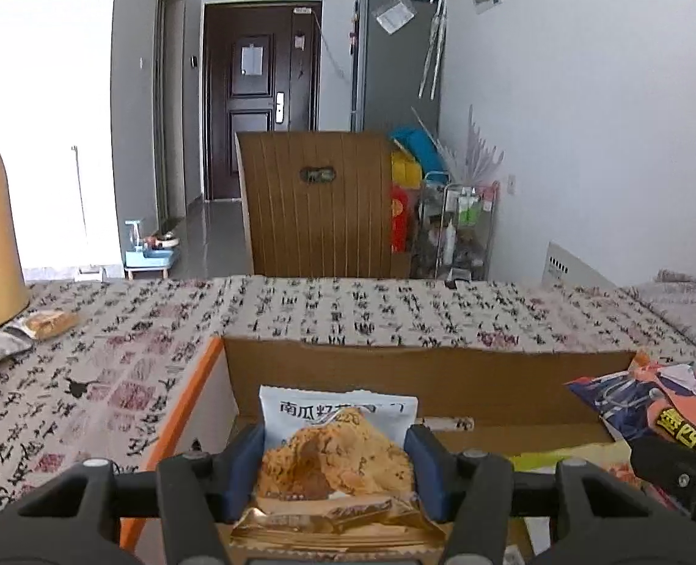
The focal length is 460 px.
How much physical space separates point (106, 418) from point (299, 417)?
0.826 feet

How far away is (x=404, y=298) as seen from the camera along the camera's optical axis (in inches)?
22.06

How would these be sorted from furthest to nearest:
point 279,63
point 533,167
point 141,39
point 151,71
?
point 279,63 → point 151,71 → point 141,39 → point 533,167

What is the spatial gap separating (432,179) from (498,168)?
55.0 centimetres

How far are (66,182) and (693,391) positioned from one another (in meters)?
2.885

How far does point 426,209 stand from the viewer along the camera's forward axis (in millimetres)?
2132

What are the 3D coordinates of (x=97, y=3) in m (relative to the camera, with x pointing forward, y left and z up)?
(1.950, 1.389, 1.623)

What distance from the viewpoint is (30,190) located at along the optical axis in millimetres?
2270

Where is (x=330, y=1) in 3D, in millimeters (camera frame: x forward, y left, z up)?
(3961, 158, 2830)

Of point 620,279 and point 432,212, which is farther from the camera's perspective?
point 432,212

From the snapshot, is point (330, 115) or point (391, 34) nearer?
point (391, 34)

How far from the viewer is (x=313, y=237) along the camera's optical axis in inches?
43.91

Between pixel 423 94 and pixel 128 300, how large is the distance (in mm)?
2726

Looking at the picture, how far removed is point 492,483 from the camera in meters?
0.085

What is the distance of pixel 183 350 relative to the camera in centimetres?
41.8

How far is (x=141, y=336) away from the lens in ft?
1.434

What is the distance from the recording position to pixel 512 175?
1.810 metres

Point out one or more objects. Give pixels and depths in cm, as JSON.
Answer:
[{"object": "white packet", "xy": [335, 404], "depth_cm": 14.8}, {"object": "gold cake packet", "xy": [337, 465], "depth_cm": 12.6}, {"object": "open cardboard box", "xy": [425, 379], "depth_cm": 31.8}, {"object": "patterned tablecloth", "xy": [346, 312], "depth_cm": 51.7}]
